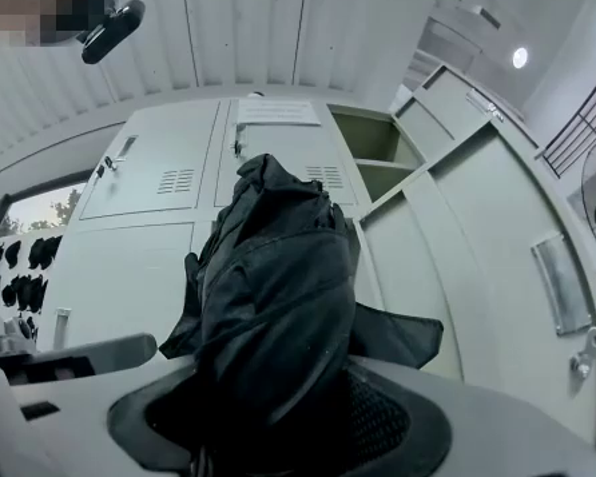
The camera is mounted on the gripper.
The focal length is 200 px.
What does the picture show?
A fisheye view of a bunched-up piece of black fabric in front of pale lockers, one of which has its door open.
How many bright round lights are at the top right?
There is one bright round light.
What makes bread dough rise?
Yeast
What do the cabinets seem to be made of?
Painted metal
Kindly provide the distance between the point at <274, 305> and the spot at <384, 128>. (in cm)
80.3 centimetres
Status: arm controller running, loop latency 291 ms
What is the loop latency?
The loop latency is 291 ms.
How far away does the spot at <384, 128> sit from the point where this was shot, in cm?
67.7 centimetres
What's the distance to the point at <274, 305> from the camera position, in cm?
8.4 centimetres
